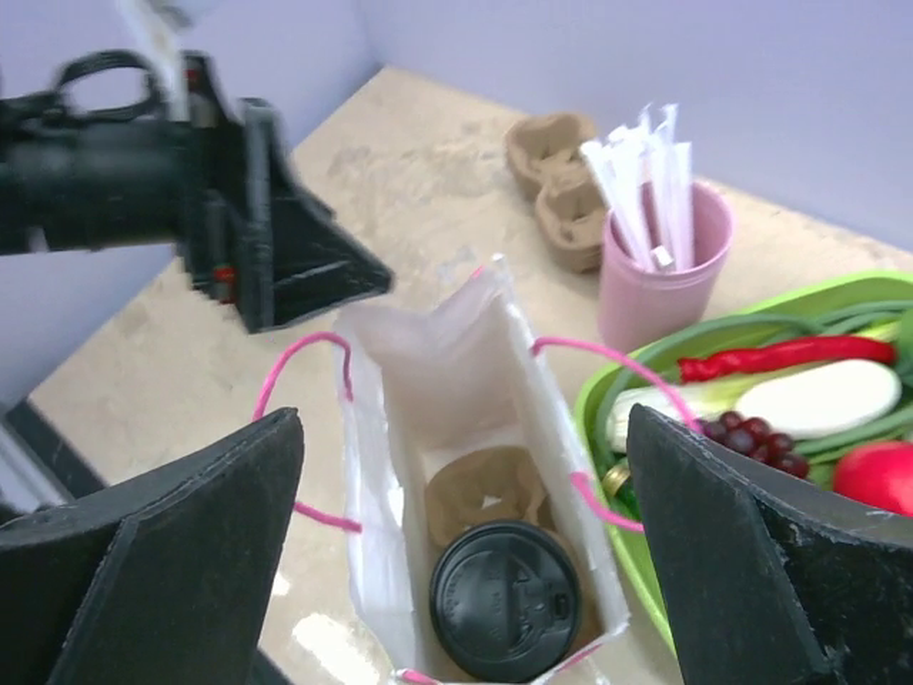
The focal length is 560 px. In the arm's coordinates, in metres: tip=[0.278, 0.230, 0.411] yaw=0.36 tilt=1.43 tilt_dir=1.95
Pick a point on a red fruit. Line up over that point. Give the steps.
Red fruit: pixel (873, 474)
Where the gripper would land: (525, 569)
Error right in the picture ~ 0.248 m
Error up in the picture ~ 0.070 m
Picture right, in the arm's axes = (cos(yaw), sin(yaw)) = (cos(0.36), sin(0.36)) = (0.936, 0.352)
Picture up, in the arm's axes = (-sin(yaw), cos(yaw)) = (-0.352, 0.936)
Move = error right * picture right + error up * picture up = 0.248 * (0.936, 0.352) + 0.070 * (-0.352, 0.936) = (0.207, 0.153) m
New position = tip + move = (0.278, 0.230) + (0.207, 0.153) = (0.485, 0.383) m
Length of the move = sqrt(0.207**2 + 0.153**2) = 0.257 m
Lined up before the move (within 0.02 m)? 0.257 >= 0.02, so no
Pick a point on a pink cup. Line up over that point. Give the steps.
Pink cup: pixel (645, 306)
Where the gripper would land: (525, 569)
Error right in the picture ~ 0.111 m
Error up in the picture ~ 0.227 m
Picture right, in the arm's axes = (cos(yaw), sin(yaw)) = (cos(0.36), sin(0.36)) = (0.936, 0.352)
Picture up, in the arm's axes = (-sin(yaw), cos(yaw)) = (-0.352, 0.936)
Move = error right * picture right + error up * picture up = 0.111 * (0.936, 0.352) + 0.227 * (-0.352, 0.936) = (0.024, 0.252) m
New position = tip + move = (0.278, 0.230) + (0.024, 0.252) = (0.302, 0.482) m
Length of the move = sqrt(0.024**2 + 0.252**2) = 0.253 m
Lined up before the move (within 0.02 m)? 0.253 >= 0.02, so no
